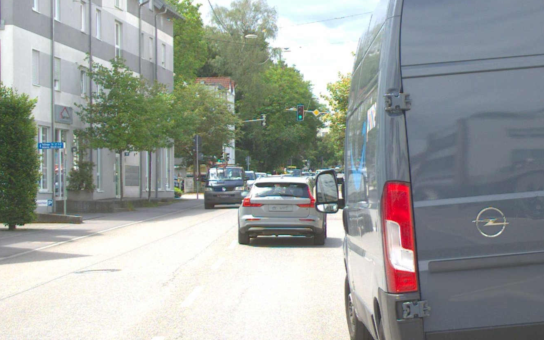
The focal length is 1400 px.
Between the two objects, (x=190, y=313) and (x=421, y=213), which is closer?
(x=421, y=213)

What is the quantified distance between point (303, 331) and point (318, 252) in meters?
13.8

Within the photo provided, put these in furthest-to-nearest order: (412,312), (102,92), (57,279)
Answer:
(102,92) > (57,279) > (412,312)

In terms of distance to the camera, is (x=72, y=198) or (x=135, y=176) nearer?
(x=72, y=198)

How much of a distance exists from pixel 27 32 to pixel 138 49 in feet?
62.8

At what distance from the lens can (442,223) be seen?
24.4 ft

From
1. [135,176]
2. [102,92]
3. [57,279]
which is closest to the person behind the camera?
[57,279]

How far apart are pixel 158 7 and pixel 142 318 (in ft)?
203

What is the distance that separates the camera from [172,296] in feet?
59.7

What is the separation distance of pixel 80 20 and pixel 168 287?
136 ft

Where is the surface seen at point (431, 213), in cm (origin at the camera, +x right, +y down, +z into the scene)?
(84, 23, 740)

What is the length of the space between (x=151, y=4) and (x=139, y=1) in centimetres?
282

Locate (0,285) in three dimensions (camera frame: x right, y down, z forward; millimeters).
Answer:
(-4015, 1696, 20796)

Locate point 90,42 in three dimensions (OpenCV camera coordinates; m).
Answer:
(-7.90, -5.51, 61.30)

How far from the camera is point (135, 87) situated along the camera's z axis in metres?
60.3

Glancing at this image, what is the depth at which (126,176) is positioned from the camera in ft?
223

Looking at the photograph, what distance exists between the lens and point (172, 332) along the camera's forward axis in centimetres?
1407

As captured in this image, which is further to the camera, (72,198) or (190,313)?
(72,198)

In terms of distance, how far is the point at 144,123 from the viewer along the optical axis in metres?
60.0

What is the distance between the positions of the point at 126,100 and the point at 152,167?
1483 centimetres

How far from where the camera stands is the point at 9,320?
50.8 feet

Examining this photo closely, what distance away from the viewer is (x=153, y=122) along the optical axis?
59701 mm

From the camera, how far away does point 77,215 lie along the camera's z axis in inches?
1852
